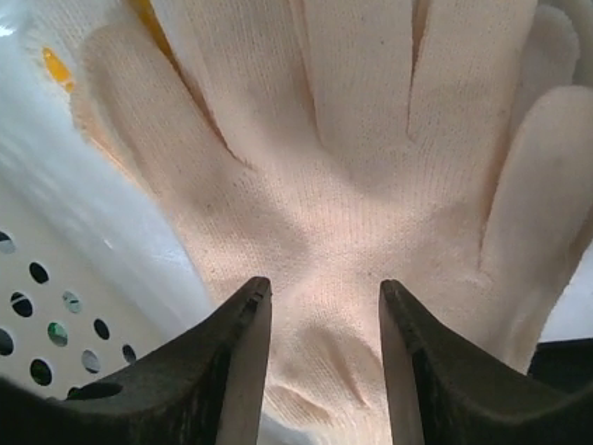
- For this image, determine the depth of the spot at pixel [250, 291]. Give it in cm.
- Roughly 13.0 centimeters
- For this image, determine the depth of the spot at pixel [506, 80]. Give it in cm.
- Roughly 15.5 centimeters
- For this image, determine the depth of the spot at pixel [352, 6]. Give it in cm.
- Roughly 14.0 centimeters
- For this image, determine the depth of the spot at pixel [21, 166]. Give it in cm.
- Roughly 18.7 centimeters
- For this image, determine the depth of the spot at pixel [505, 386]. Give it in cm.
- Roughly 7.4 centimeters
